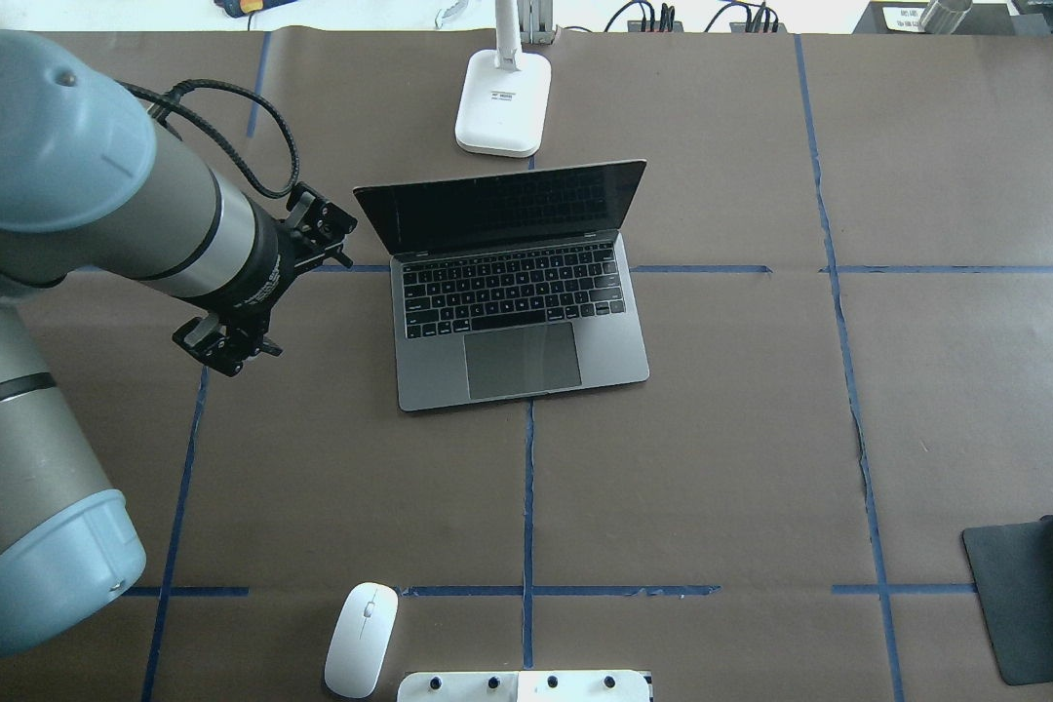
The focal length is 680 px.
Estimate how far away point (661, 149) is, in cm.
96.9
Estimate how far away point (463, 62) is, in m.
1.015
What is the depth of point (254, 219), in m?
0.414
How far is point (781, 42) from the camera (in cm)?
103.6
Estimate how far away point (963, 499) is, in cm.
79.5
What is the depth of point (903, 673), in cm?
73.0
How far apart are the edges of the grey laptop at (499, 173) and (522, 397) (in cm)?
30.5
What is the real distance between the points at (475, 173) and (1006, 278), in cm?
71.9
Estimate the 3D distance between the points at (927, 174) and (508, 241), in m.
0.595
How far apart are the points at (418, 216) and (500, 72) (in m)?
0.261
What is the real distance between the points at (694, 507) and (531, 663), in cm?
24.9
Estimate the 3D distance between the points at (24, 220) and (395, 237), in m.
0.633
